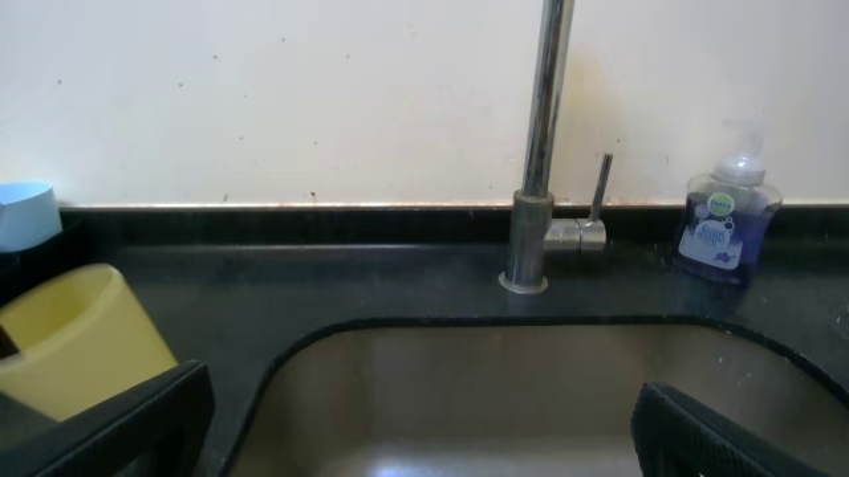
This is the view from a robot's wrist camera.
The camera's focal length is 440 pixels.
**If the arm on the image's right takes whichever of the two is further right, which does it take, the soap bottle at <732, 203> or the faucet?
a. the soap bottle b. the faucet**
a.

**Leave the leftmost of the two items and take the other. Which one gets taken, the soap bottle at <732, 203> or the faucet?
a. the soap bottle b. the faucet**
a.

